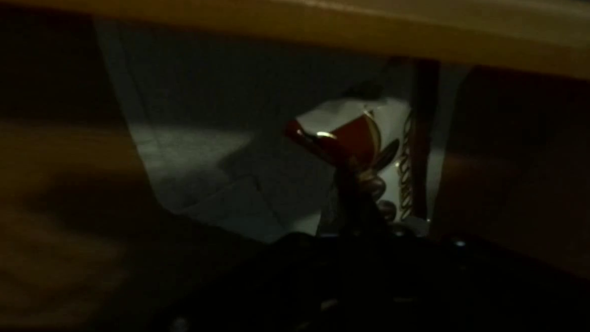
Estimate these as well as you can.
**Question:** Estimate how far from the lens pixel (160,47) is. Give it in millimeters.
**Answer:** 218 millimeters

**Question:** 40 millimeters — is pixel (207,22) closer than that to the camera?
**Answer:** no

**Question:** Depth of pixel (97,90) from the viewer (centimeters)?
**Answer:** 22.9 centimeters

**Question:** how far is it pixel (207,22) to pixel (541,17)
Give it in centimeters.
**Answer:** 10.4 centimeters

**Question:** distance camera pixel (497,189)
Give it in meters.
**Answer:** 0.334 meters

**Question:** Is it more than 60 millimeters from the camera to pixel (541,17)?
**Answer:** yes

